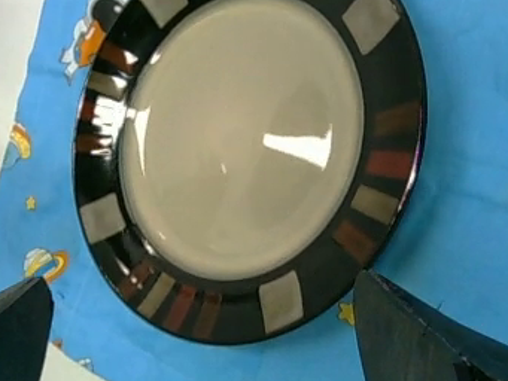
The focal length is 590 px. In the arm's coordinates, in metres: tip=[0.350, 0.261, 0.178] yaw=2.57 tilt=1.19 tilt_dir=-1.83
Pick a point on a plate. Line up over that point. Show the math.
Plate: pixel (251, 140)
Going straight down, the gripper lands at: (412, 305)
Gap right in the image ~ -0.077 m
Gap up in the image ~ 0.090 m
Image right, in the arm's axes = (cos(yaw), sin(yaw)) = (cos(2.57), sin(2.57)) = (-0.841, 0.541)
Image up, in the arm's axes = (-sin(yaw), cos(yaw)) = (-0.541, -0.841)
Move = gap right * image right + gap up * image up = -0.077 * (-0.841, 0.541) + 0.090 * (-0.541, -0.841) = (0.016, -0.117) m
Target = tip + move = (0.350, 0.261) + (0.016, -0.117) = (0.366, 0.144) m
Length of the move = sqrt(0.016**2 + (-0.117)**2) = 0.118 m
Lined up before moving (within 0.02 m)? 0.118 >= 0.02, so no
